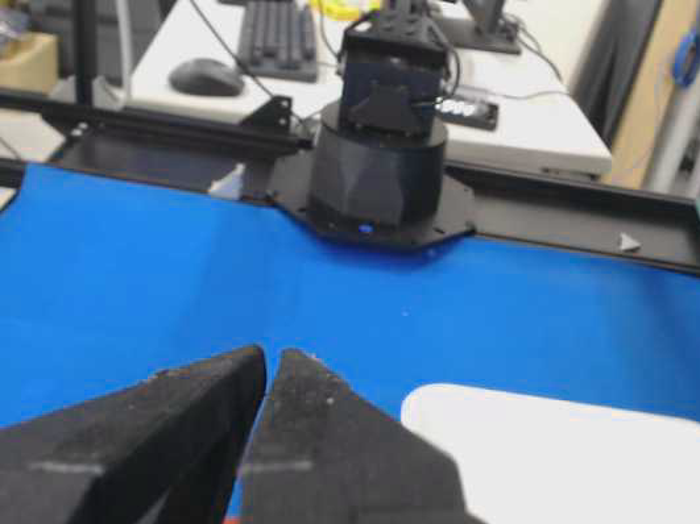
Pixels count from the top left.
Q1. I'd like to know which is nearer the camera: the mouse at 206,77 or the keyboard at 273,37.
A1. The mouse, I think.

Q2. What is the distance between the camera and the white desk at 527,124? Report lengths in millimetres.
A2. 1196 millimetres, roughly.

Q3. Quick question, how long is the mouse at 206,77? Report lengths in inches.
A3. I'd put the mouse at 206,77 at 3.5 inches.

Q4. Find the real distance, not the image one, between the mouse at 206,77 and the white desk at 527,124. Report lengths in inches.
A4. roughly 17.2 inches

